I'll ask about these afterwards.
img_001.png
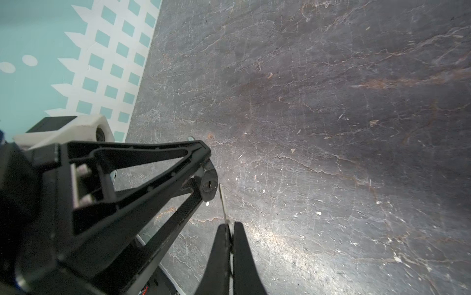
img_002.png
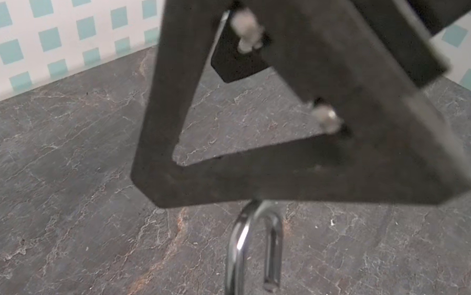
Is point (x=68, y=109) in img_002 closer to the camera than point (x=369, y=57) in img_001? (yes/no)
No.

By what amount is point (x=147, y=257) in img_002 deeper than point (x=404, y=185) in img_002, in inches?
11

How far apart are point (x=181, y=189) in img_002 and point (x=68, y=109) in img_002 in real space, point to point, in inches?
17

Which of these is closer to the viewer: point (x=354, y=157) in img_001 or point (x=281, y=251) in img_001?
point (x=354, y=157) in img_001

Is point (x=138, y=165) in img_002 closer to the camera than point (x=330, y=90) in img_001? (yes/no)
Yes.

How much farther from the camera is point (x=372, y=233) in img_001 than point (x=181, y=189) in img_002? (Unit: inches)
3

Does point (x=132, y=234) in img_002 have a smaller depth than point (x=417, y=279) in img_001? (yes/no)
No.

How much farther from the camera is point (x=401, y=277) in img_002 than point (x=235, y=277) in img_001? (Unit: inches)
12

